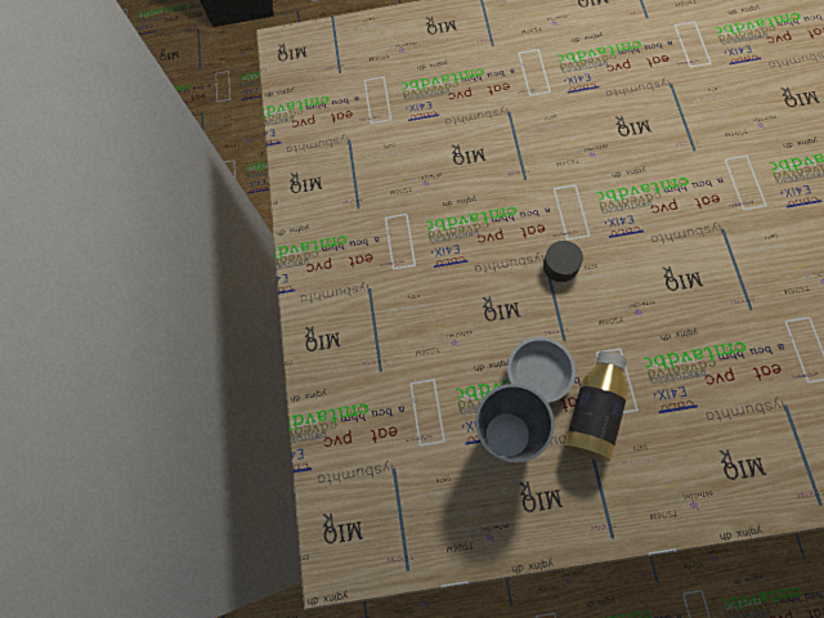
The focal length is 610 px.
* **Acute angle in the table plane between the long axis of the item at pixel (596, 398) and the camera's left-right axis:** 70°
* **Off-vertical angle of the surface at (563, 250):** 90°
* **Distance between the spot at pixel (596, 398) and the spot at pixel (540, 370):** 8 centimetres
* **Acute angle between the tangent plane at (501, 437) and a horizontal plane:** 0°
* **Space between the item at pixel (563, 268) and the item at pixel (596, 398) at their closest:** 10 centimetres
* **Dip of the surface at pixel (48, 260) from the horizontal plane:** 90°
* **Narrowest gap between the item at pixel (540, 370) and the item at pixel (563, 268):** 8 centimetres
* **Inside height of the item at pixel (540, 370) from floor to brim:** 2 centimetres
